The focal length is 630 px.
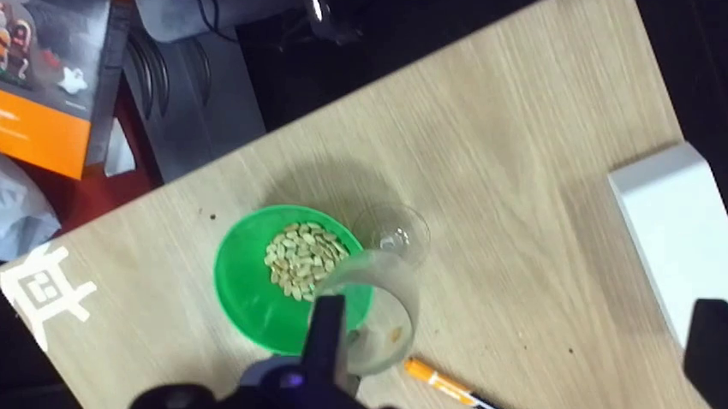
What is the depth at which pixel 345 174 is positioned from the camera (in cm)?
64.6

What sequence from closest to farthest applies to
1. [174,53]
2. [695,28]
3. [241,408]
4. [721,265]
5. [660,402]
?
[241,408]
[721,265]
[660,402]
[174,53]
[695,28]

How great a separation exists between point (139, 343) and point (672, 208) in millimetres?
588

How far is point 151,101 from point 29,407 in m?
1.115

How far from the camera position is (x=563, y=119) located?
1.956 feet

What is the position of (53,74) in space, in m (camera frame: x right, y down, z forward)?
(-0.387, -0.161, 0.827)

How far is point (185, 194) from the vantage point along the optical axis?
0.681 metres

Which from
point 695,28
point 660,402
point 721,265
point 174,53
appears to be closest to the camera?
point 721,265

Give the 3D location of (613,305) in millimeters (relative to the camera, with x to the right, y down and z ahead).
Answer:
(258, 105, 630)

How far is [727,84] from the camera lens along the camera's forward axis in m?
1.241

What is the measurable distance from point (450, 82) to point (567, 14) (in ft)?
0.400

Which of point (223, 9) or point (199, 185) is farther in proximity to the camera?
point (199, 185)

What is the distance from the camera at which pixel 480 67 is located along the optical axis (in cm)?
59.9

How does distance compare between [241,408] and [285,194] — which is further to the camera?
[285,194]

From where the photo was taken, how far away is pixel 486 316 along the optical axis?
654mm

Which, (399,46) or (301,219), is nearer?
(301,219)

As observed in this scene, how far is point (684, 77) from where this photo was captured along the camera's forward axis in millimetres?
1252

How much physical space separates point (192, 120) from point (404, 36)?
496 millimetres

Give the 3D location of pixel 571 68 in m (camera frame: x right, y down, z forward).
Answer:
(0.194, -0.127, 0.585)

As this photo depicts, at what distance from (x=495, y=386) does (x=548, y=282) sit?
13.3 centimetres

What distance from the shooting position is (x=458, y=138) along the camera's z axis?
618mm

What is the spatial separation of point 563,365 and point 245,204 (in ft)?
1.248

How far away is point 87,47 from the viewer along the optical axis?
81.3 cm
